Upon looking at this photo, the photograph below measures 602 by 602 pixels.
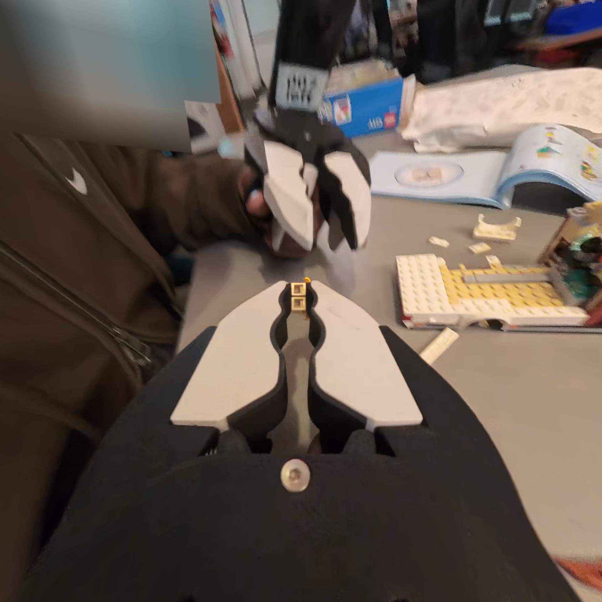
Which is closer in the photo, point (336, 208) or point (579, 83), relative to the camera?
point (336, 208)

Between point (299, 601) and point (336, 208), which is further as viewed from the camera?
point (336, 208)

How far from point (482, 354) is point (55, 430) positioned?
266 mm

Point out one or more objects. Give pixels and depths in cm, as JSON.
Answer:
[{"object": "small tan brick", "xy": [298, 291], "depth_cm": 14.0}]

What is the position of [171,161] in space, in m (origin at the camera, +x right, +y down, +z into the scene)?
(-0.169, -0.183, 0.329)

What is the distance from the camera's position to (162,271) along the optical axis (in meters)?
0.260

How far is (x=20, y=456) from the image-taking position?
0.384 feet

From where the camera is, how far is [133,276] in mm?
220

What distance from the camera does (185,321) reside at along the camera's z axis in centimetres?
25.7

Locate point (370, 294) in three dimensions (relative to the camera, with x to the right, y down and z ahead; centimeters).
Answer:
(6.5, -0.6, 23.6)

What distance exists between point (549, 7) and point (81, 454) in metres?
2.959

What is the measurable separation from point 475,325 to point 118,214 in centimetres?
32.1

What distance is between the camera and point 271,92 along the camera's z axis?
0.208 m

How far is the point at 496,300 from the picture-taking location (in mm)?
185

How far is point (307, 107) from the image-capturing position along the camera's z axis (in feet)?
0.715

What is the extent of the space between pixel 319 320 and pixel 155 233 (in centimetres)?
32.5

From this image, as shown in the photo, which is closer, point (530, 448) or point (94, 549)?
point (94, 549)

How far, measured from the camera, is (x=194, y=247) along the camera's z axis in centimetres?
34.4
